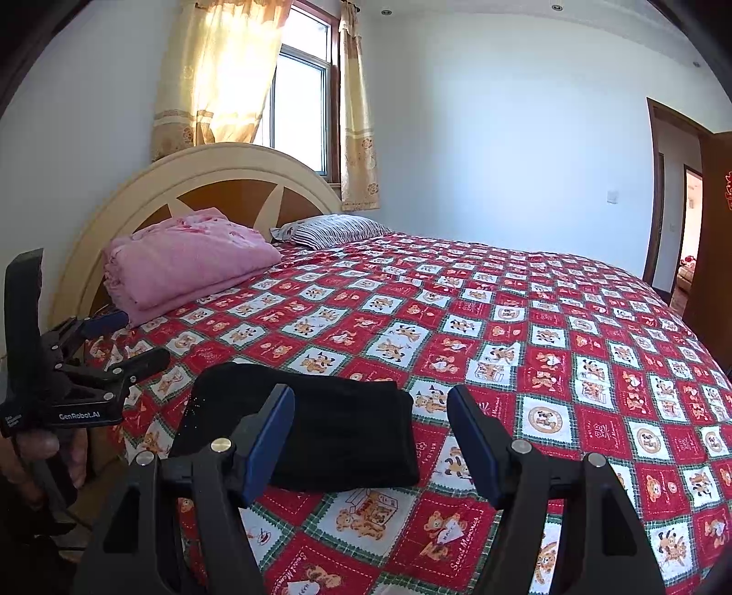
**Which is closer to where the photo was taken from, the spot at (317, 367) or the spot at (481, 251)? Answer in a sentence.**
Out of the spot at (317, 367) and the spot at (481, 251), closest to the camera is the spot at (317, 367).

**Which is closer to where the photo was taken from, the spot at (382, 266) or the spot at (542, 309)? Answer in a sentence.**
Out of the spot at (382, 266) and the spot at (542, 309), closest to the camera is the spot at (542, 309).

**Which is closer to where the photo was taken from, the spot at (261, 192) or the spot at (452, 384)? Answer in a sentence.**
Out of the spot at (261, 192) and the spot at (452, 384), closest to the camera is the spot at (452, 384).

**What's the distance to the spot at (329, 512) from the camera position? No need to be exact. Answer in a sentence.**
The camera sees the spot at (329, 512) at a depth of 22 centimetres.

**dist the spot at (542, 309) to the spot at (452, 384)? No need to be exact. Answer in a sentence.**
Going straight from the spot at (542, 309) to the spot at (452, 384) covers 39 centimetres.

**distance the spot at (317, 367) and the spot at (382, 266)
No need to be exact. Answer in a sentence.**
As the crow flies, the spot at (317, 367) to the spot at (382, 266) is 58 centimetres.

